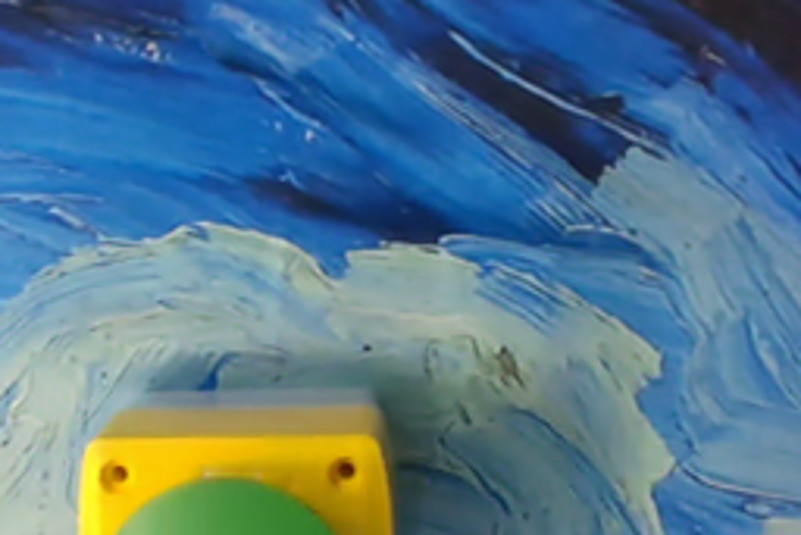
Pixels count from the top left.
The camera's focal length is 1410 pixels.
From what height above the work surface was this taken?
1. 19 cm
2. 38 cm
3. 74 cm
2. 38 cm
